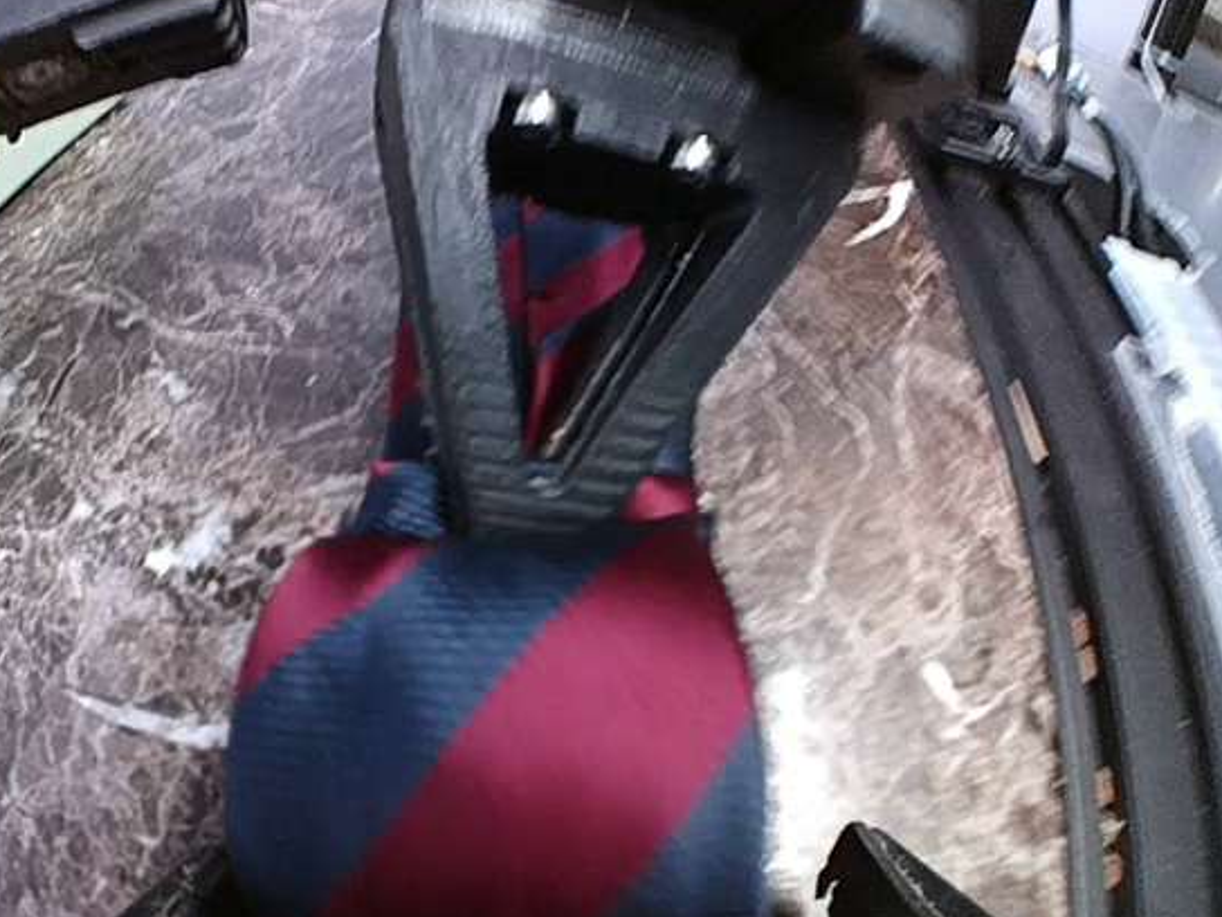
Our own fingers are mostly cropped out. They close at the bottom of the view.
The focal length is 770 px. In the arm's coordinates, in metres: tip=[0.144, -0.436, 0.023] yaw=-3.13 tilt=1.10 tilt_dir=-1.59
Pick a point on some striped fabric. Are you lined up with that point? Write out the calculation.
Striped fabric: at (493, 763)
Spot straight below the gripper: (545, 888)
Error right in the image ≈ -0.007 m
Error up in the image ≈ 0.007 m
Image right, in the arm's axes = (cos(yaw), sin(yaw)) = (cos(-3.13), sin(-3.13)) = (-1.000, -0.012)
Image up, in the arm's axes = (-sin(yaw), cos(yaw)) = (0.012, -1.000)
Move = error right × image right + error up × image up = -0.007 × (-1.000, -0.012) + 0.007 × (0.012, -1.000) = (0.007, -0.007) m
Goal = tip + move = (0.144, -0.436) + (0.007, -0.007) = (0.151, -0.443) m
Length of the move = √(0.007² + (-0.007)²) = 0.010 m
Lined up (within 0.02 m)? 0.010 < 0.02, so yes
